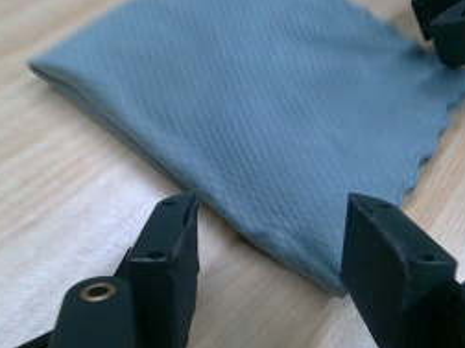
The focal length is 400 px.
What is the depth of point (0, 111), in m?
0.138
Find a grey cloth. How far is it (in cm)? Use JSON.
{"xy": [272, 94], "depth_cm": 15.0}
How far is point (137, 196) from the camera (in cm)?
12.7
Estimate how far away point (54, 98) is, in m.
0.143
